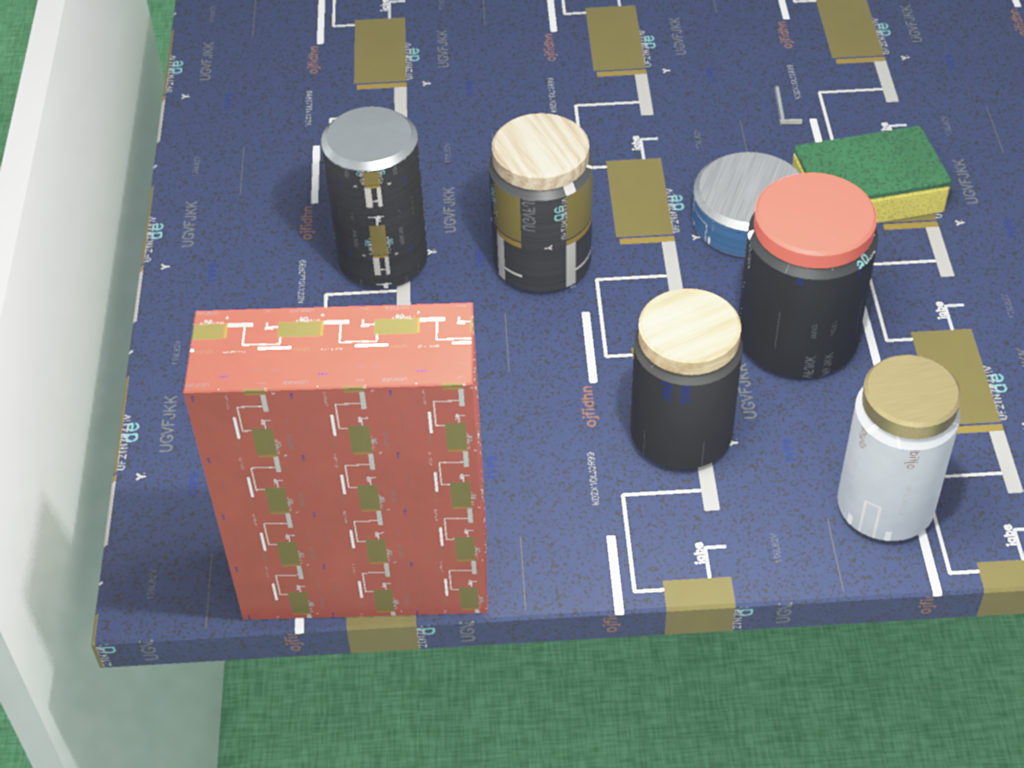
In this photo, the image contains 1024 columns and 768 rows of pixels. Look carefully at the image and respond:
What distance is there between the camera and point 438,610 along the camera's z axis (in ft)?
3.385

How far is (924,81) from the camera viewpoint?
4.465 feet

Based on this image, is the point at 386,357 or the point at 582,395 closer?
the point at 386,357

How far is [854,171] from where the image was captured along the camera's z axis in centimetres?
124.4

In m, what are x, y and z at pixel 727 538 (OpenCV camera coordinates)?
(0.137, 0.098, 1.068)

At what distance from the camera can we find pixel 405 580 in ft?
3.303

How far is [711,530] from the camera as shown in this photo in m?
1.072

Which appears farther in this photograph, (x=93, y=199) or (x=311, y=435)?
(x=93, y=199)

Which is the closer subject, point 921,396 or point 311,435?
point 311,435

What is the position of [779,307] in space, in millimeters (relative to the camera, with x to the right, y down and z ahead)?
(176, -50, 1104)

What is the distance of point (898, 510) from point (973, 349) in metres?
0.189

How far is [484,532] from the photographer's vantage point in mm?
1021

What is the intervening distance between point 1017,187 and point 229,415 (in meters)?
0.680

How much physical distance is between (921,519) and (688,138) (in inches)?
16.07

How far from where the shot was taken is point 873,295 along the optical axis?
3.953 feet

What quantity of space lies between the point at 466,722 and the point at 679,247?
69.2cm

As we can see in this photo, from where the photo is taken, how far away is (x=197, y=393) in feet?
2.870
